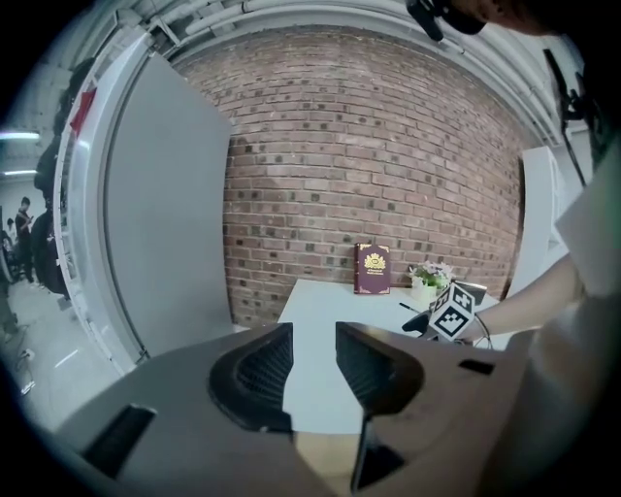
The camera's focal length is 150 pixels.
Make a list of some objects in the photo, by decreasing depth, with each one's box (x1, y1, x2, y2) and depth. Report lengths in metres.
dark red book: [354, 244, 391, 294], 0.608 m
potted flower plant: [409, 261, 453, 308], 0.531 m

